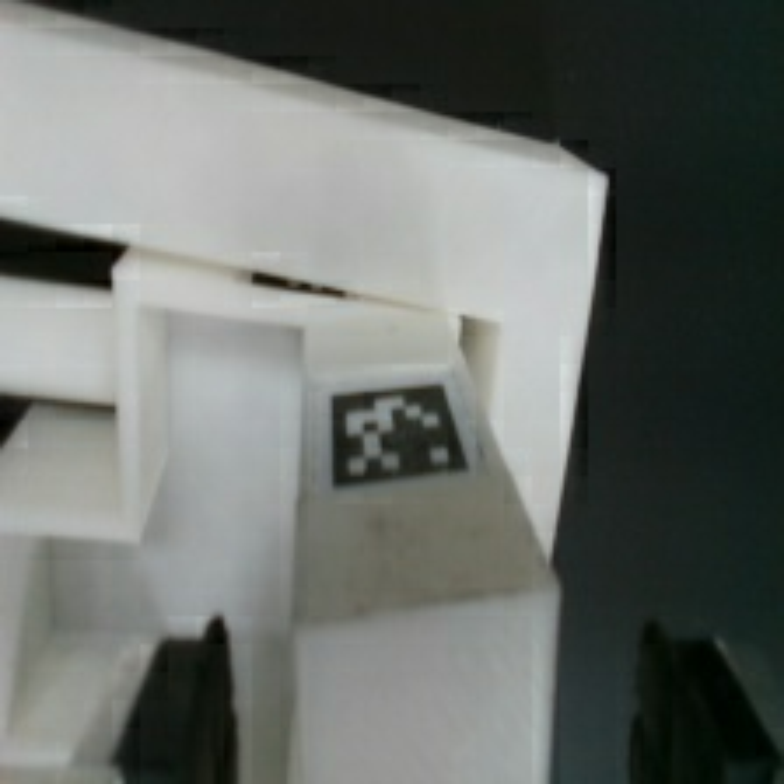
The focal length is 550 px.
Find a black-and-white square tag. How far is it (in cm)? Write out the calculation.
Pixel: (390, 435)
Opposite edges: (332, 441), (454, 425)
Span in pixels = √((454 - 332)² + (441 - 425)²) = 123 px
Physical span ≈ 1.9 cm
Distance from the camera = focal length · physical span / span in pixels = 550 · 1.9 / 123 = 8.5 cm
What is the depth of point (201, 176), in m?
0.10
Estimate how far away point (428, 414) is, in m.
0.09
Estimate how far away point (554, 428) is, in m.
0.12
